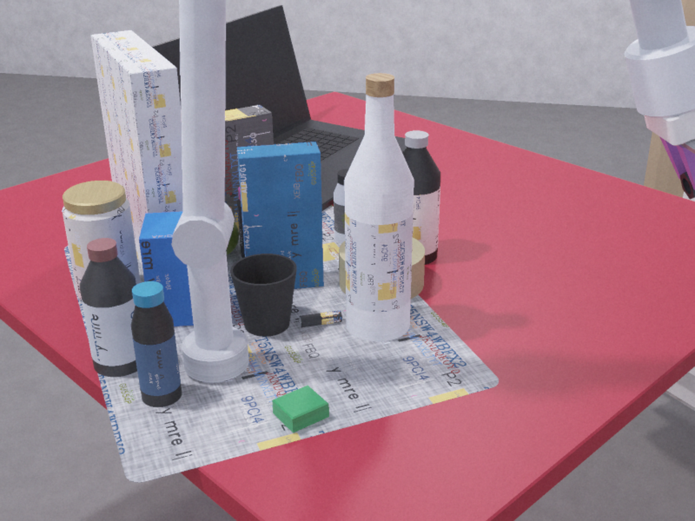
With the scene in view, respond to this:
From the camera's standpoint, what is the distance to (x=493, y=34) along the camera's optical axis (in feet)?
13.385

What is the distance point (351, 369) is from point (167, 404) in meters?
0.202

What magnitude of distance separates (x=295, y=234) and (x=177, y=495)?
98.2 centimetres

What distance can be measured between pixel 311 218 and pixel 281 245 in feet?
0.169

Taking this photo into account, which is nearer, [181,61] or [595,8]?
[181,61]

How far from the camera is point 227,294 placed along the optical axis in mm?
917

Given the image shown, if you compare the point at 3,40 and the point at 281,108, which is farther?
the point at 3,40

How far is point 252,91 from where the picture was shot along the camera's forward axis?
5.017ft

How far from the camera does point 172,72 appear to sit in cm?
100.4

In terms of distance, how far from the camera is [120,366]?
947mm

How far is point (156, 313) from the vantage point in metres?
0.861

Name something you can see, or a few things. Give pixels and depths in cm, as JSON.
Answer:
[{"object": "cup", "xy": [265, 300], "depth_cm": 98.8}, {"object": "box", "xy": [141, 123], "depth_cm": 101.3}]

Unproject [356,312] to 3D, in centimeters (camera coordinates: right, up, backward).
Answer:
(1.0, -5.9, -100.2)

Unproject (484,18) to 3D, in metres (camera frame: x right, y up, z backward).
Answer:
(0.637, 1.126, -4.055)

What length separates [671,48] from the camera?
30.13 inches

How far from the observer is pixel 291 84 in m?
1.619

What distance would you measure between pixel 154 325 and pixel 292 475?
0.660ft

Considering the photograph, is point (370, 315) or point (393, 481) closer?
point (393, 481)
